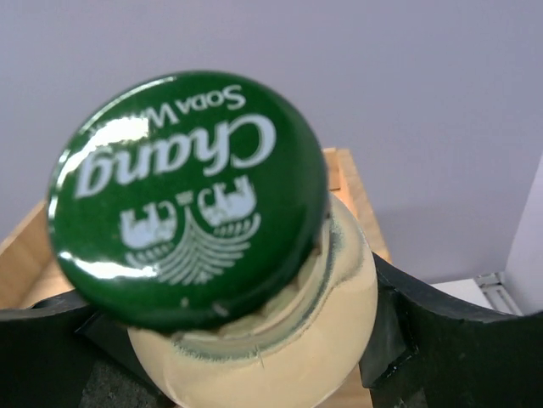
(1) Camera distance of the green cap located at (190, 195) in centimetres? Number only.
Solution: 6.2
(2) Find the depth of the pale label located at (297, 374). Measure in centimetres. Number only.
Solution: 8.3
(3) How far is it from the green cap located at (190, 195) over to the pale label located at (297, 374) in centimetres? Number only.
Solution: 5.4
(4) Give me the range from the camera to the spot at pixel (165, 354). Measure in centimetres. Number only.
Solution: 8.2
